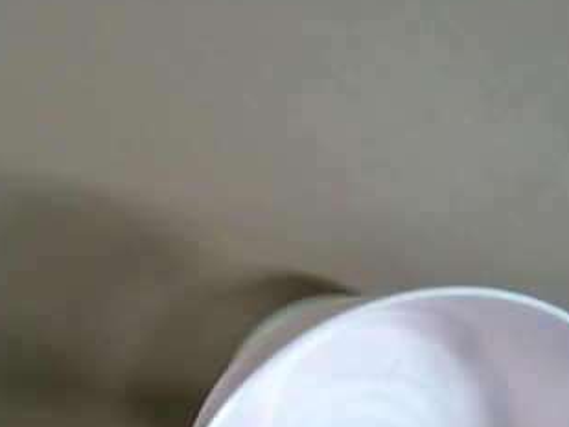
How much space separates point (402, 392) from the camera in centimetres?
20.8

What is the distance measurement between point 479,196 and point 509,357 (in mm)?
150

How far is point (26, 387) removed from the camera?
0.286 m

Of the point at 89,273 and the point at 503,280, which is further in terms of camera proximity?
the point at 503,280

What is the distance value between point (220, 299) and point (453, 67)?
14.0 centimetres

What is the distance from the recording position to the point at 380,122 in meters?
0.316

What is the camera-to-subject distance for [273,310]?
1.028 feet

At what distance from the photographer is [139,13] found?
280 mm

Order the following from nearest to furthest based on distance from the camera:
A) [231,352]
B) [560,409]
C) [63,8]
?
[560,409]
[63,8]
[231,352]

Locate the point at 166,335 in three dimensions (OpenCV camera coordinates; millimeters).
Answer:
(-51, 53, 301)

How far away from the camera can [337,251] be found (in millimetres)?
318

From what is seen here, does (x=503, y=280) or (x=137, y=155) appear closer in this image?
(x=137, y=155)

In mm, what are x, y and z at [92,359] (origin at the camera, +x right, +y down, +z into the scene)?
(-81, 62, 293)

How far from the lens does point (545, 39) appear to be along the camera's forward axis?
0.332m

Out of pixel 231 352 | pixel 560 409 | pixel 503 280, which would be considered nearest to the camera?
pixel 560 409

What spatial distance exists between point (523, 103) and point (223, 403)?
8.84 inches

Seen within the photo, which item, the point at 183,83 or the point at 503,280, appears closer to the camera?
the point at 183,83

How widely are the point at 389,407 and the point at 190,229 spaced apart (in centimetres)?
12.5

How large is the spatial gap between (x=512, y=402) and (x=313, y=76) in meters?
0.159

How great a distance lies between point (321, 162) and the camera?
310mm

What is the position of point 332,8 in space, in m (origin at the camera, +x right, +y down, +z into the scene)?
(0.018, -0.081, 0.302)

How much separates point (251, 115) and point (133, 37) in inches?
2.17

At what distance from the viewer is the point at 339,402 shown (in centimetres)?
20.2
